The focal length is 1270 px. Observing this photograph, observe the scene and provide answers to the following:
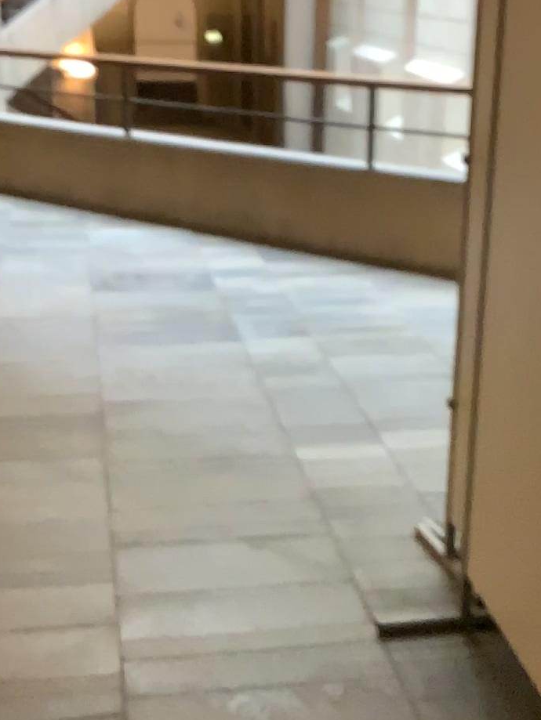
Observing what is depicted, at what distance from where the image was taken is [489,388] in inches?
107

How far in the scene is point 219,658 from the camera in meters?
2.81

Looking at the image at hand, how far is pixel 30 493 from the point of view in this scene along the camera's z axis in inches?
144

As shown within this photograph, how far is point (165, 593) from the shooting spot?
122 inches

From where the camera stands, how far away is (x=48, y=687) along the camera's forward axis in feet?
8.82

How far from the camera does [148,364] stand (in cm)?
485

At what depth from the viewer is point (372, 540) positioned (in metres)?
3.40

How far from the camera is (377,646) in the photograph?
113 inches

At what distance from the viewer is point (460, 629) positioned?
2.92m

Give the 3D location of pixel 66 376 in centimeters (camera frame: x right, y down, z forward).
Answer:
(-76, 6, 469)
